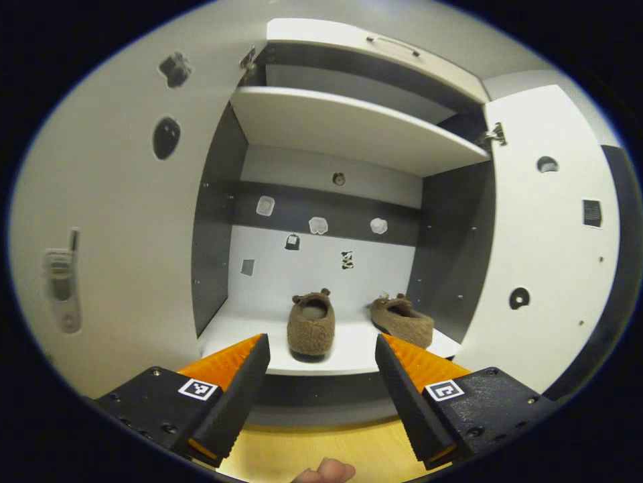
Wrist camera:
Estimate the extra distance from the camera to the point at (426,127) compared with the point at (470,380). [centimeters]

22.1 centimeters

Could you estimate how far the point at (163,141) is from the camera in centimeters?

11.1 centimeters

Judging by depth only, is the point at (172,157) nearer to the viewer than the point at (384,322)?

yep

How far does the camera sit from the point at (251,123) in centimeters?

33.6 centimeters

Does the point at (258,188) sit beyond the 20 centimeters mark from the camera?

yep

